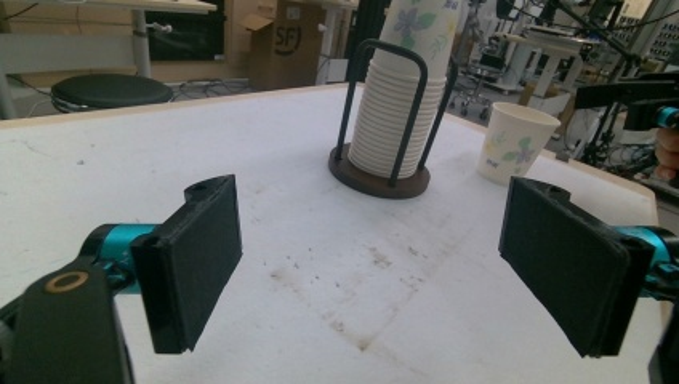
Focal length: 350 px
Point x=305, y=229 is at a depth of 26.8 cm.
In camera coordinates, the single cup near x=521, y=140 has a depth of 37.4 cm.
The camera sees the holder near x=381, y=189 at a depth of 32.5 cm.
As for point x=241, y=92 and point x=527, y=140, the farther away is point x=241, y=92.
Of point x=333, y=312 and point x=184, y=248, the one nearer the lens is point x=184, y=248.
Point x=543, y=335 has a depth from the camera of 21.8 cm.
